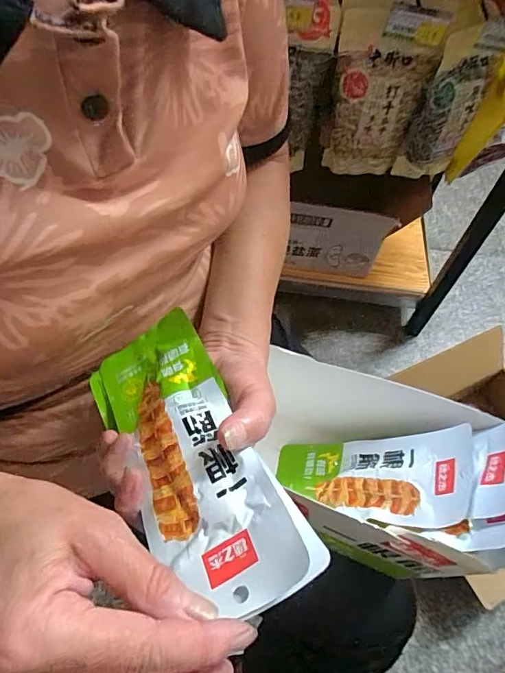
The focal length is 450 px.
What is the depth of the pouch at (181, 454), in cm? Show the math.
Edge pixels: (118, 351), (274, 607)
Actual size: about 16.9 cm
Apparent size = sqrt((274 - 118)^2 + (607 - 351)^2) = 300 px
Distance = focal length * actual size / apparent size = 450 * 16.9 / 300 = 25.3 cm
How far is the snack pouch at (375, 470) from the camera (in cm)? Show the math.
Edge pixels: (277, 478), (474, 454)
Actual size: about 16.9 cm
Apparent size = sqrt((474 - 277)^2 + (478 - 454)^2) = 198 px
Distance = focal length * actual size / apparent size = 450 * 16.9 / 198 = 38.4 cm
